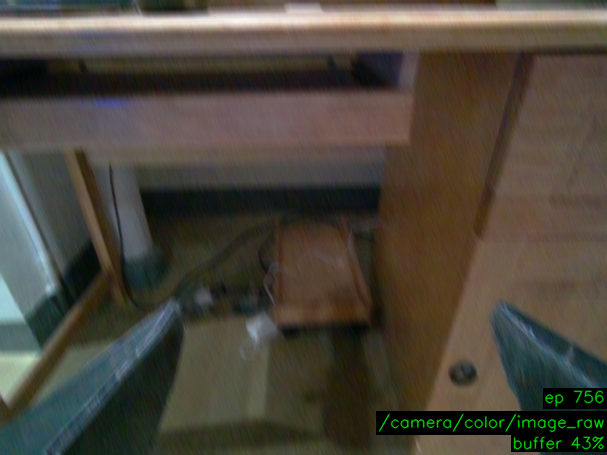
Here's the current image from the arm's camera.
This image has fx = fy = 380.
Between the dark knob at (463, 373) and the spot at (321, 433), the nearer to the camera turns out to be the dark knob at (463, 373).
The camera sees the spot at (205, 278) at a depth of 45.6 in.
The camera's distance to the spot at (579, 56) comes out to 13.1 in.
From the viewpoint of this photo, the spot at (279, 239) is 48.7 in away.
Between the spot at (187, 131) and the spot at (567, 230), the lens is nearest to the spot at (187, 131).
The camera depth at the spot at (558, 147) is 14.8 in.
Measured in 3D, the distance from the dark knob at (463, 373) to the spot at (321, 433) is 13.8 in.
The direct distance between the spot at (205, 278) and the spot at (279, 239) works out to 10.4 in.
